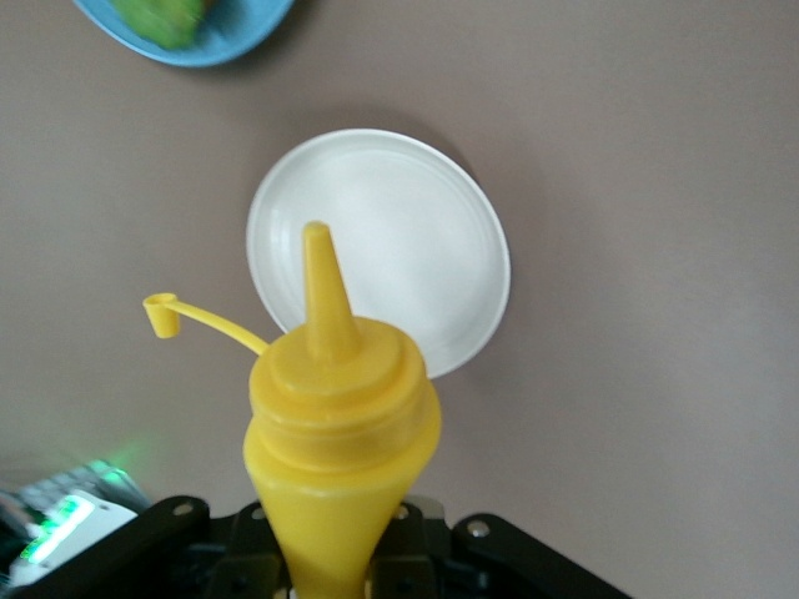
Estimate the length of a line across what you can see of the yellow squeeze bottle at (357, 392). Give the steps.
Actual size ≈ 4.1 cm
Edges: (243, 454), (421, 359)
Apparent size = √((421 − 243)² + (454 − 359)²) = 202 px
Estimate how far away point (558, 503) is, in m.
0.45
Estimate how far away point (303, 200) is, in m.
0.36
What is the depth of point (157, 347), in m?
0.48
